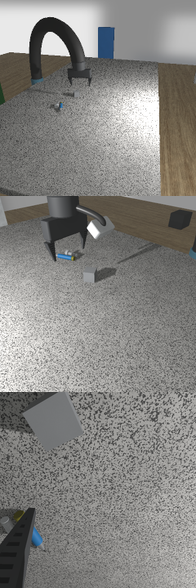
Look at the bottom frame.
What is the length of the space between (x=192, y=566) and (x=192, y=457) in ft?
0.85

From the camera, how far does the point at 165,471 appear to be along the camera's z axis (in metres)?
0.20

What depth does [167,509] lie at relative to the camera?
241 millimetres

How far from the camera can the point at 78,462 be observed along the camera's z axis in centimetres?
17.3

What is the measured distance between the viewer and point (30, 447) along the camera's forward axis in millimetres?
154

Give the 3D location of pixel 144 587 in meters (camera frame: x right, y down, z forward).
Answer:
(0.102, 0.222, 0.403)

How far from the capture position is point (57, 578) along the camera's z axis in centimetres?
33.2

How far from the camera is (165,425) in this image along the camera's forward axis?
0.542 ft

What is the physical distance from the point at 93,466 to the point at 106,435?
0.04 meters

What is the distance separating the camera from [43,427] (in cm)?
11.5

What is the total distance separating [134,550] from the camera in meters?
0.30

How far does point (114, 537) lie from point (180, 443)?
158mm

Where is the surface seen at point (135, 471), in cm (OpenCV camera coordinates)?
(4.0, -2.1, 19.3)

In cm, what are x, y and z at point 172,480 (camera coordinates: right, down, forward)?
(8.3, -1.2, 20.9)

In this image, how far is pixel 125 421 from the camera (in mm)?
156
